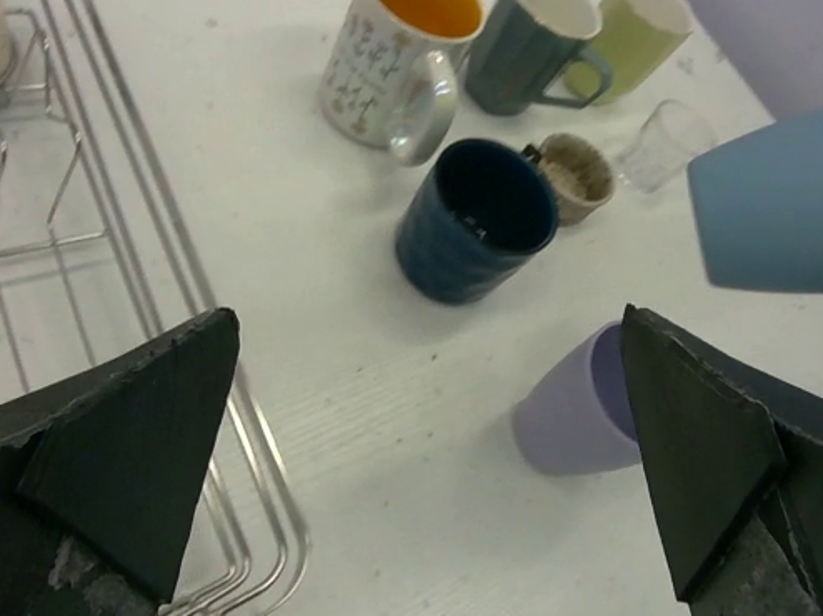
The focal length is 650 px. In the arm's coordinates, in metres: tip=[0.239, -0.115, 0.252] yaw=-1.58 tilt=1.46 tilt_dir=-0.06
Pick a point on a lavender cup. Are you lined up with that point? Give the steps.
Lavender cup: pixel (573, 405)
Where the gripper would land, going straight down: (251, 541)
Offset right in the image ~ 0.147 m
Offset up in the image ~ 0.064 m
Image right, in the arm's axes = (cos(yaw), sin(yaw)) = (cos(-1.58), sin(-1.58)) = (-0.009, -1.000)
Image up, in the arm's axes = (-sin(yaw), cos(yaw)) = (1.000, -0.009)
Move = offset right * image right + offset up * image up = 0.147 * (-0.009, -1.000) + 0.064 * (1.000, -0.009) = (0.063, -0.148) m
Goal = tip + move = (0.239, -0.115) + (0.063, -0.148) = (0.302, -0.263) m
Distance to move = sqrt(0.063**2 + (-0.148)**2) = 0.161 m
Lined up (within 0.02 m)? 0.161 >= 0.02, so no
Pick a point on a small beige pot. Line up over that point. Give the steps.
Small beige pot: pixel (577, 172)
Where the gripper would land, going straight down: (251, 541)
Offset right in the image ~ 0.220 m
Offset up in the image ~ 0.308 m
Image right, in the arm's axes = (cos(yaw), sin(yaw)) = (cos(-1.58), sin(-1.58)) = (-0.009, -1.000)
Image up, in the arm's axes = (-sin(yaw), cos(yaw)) = (1.000, -0.009)
Move = offset right * image right + offset up * image up = 0.220 * (-0.009, -1.000) + 0.308 * (1.000, -0.009) = (0.306, -0.223) m
Goal = tip + move = (0.239, -0.115) + (0.306, -0.223) = (0.545, -0.338) m
Distance to move = sqrt(0.306**2 + (-0.223)**2) = 0.379 m
Lined up before the move (within 0.02 m)? 0.379 >= 0.02, so no
